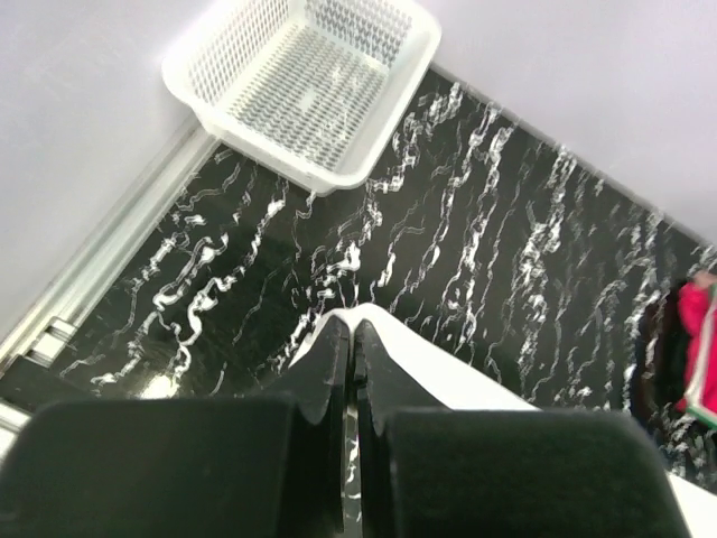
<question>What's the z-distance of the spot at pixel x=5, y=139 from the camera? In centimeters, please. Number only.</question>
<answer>34.8</answer>
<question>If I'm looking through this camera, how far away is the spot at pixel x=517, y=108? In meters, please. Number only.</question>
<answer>0.776</answer>
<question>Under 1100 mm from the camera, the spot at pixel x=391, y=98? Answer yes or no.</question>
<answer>Yes</answer>
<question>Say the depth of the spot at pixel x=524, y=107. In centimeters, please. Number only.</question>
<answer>76.7</answer>
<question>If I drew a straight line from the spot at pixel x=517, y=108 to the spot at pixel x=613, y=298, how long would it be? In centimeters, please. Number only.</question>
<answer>37.1</answer>
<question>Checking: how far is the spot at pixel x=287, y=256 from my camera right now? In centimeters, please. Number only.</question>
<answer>57.4</answer>
